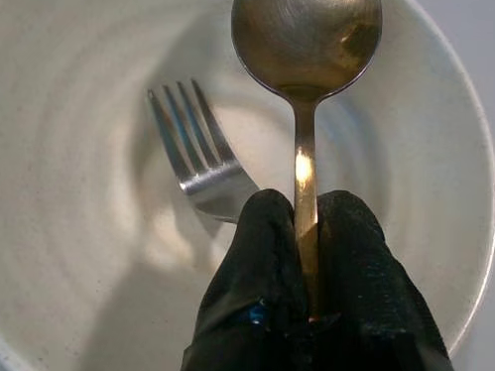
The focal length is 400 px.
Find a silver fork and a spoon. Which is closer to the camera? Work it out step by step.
Silver fork: pixel (214, 181), depth ≈ 14.3 cm
Spoon: pixel (307, 2), depth ≈ 10.7 cm
Comparison: 10.7 < 14.3
Answer: spoon
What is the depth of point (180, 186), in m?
0.14
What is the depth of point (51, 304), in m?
0.10
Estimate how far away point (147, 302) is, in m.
0.12
